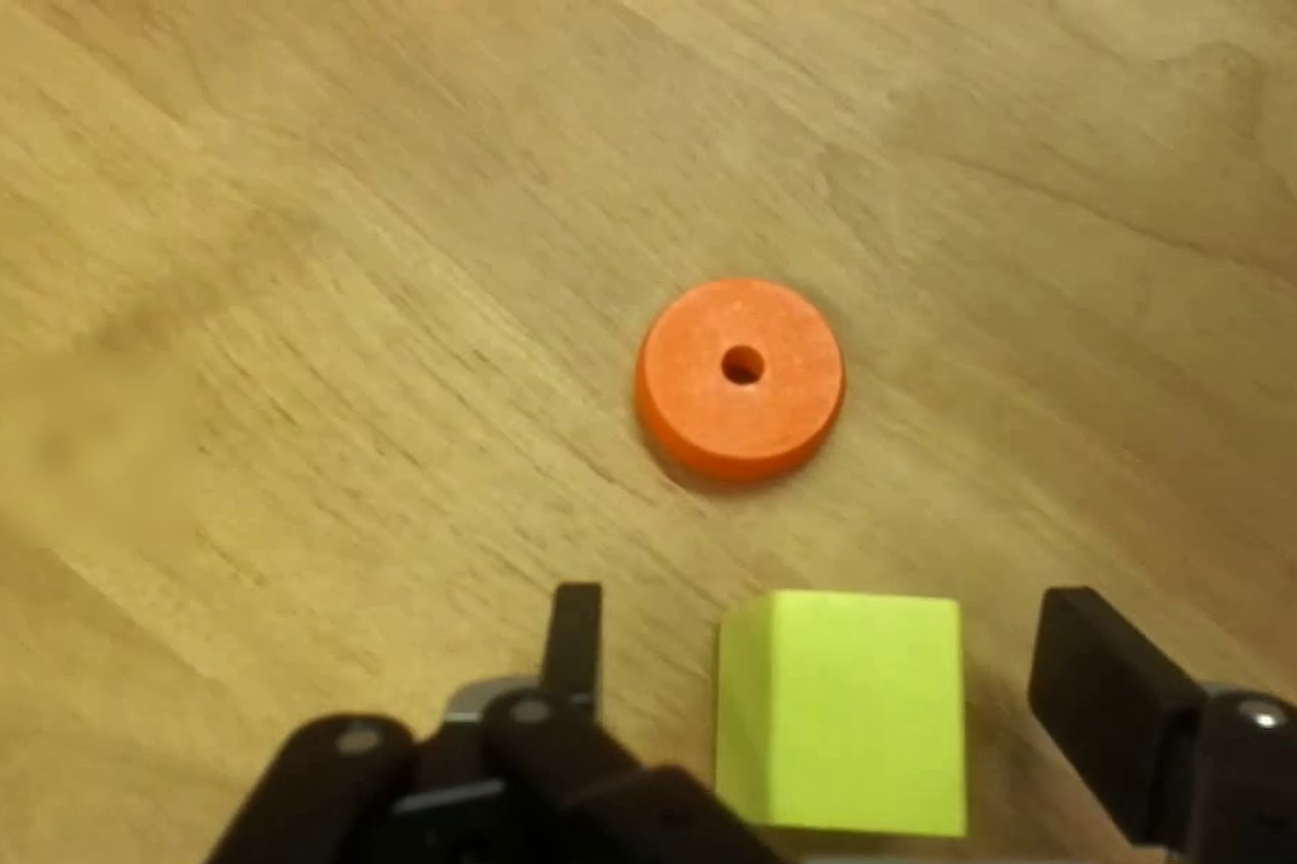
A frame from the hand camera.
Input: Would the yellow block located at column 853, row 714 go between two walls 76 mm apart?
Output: Yes
